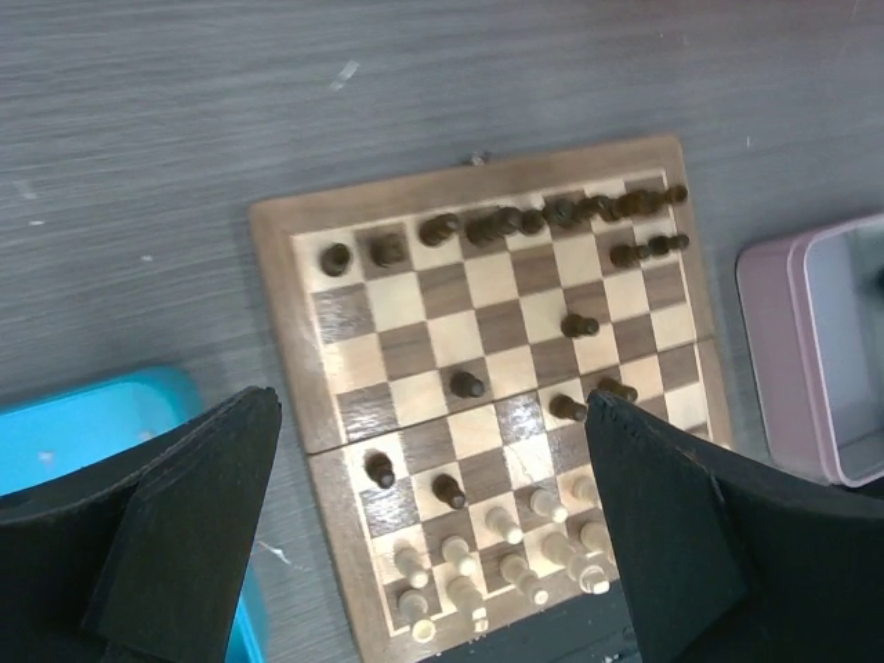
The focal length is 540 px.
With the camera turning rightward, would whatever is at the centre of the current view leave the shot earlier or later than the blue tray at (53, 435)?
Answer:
later
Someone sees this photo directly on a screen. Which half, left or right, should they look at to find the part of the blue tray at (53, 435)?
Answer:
left
